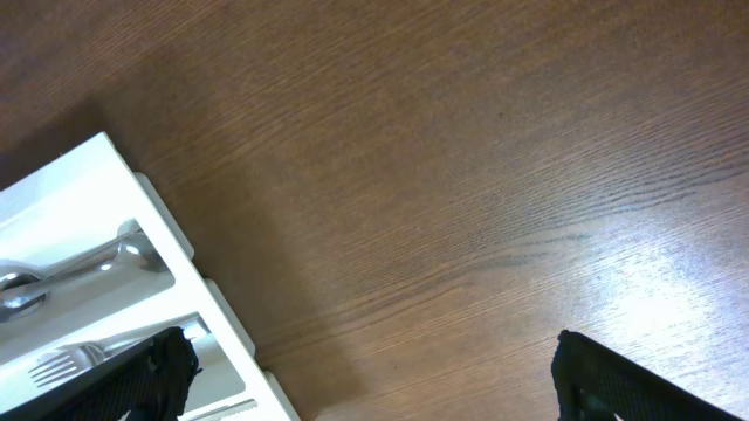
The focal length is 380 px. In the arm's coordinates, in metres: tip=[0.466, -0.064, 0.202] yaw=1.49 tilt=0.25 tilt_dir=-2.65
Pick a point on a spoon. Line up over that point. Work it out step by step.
Spoon: at (129, 252)
Where the gripper would land: (409, 195)
Error right in the image ≈ -0.253 m
Error up in the image ≈ -0.059 m
Image right, in the arm's axes = (cos(yaw), sin(yaw)) = (cos(1.49), sin(1.49)) = (0.081, 0.997)
Image up, in the arm's axes = (-sin(yaw), cos(yaw)) = (-0.997, 0.081)
Move = error right × image right + error up × image up = -0.253 × (0.081, 0.997) + (-0.059) × (-0.997, 0.081) = (0.038, -0.257) m
Goal = tip + move = (0.466, -0.064) + (0.038, -0.257) = (0.504, -0.321) m
Length of the move = √(0.038² + (-0.257)²) = 0.260 m
Lined up already (within 0.02 m)? 0.260 ≥ 0.02, so no
